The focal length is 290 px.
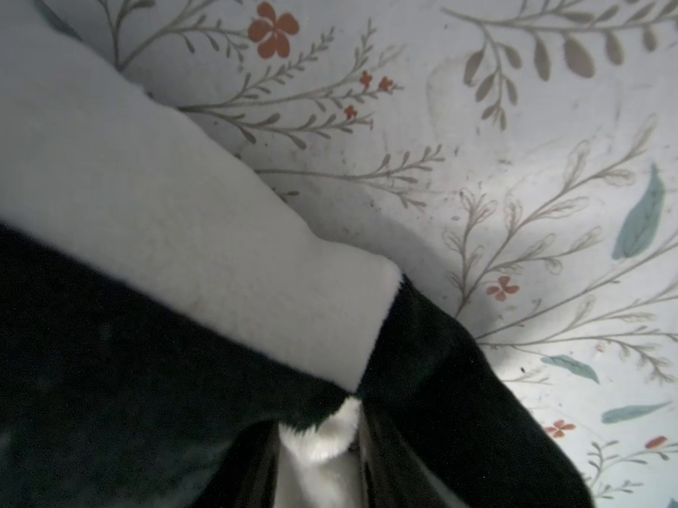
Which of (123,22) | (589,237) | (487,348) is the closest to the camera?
(123,22)

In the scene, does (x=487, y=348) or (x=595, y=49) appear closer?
(x=595, y=49)

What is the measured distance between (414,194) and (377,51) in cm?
4.6

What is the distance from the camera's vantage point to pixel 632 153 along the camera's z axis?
10.3 cm

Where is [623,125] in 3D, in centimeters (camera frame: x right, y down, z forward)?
(9.4, -4.0, 9.9)

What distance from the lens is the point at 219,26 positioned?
0.087 m

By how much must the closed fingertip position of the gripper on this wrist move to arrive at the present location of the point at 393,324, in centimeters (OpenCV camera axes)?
(2.4, -2.5, 1.0)

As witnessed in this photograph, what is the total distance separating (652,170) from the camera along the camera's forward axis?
10.5 cm

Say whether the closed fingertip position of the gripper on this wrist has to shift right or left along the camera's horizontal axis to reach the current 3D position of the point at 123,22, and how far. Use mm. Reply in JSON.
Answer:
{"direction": "left", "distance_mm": 65}

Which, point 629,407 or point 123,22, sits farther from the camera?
point 629,407

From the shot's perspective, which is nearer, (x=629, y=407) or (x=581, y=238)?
(x=581, y=238)

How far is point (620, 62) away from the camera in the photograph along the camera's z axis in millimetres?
91

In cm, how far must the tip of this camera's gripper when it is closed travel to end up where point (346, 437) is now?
1.7

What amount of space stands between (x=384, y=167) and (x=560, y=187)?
0.065m

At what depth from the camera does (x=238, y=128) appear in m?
0.100

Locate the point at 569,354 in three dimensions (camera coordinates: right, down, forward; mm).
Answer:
(111, 45, 144)

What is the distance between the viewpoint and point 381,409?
0.280 feet

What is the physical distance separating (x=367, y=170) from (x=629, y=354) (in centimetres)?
15.2

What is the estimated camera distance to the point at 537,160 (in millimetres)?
104

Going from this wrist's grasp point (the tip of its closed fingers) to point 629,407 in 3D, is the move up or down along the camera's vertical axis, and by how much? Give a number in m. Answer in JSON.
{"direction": "down", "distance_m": 0.027}

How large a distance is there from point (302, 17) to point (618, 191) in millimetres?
123

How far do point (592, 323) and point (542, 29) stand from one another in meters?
0.117

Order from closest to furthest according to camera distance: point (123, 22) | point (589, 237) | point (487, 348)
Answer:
1. point (123, 22)
2. point (589, 237)
3. point (487, 348)

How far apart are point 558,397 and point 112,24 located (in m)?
0.246

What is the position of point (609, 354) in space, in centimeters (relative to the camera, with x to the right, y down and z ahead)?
(12.9, 4.5, 14.4)

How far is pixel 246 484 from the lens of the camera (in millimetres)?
60

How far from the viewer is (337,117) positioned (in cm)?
9.8
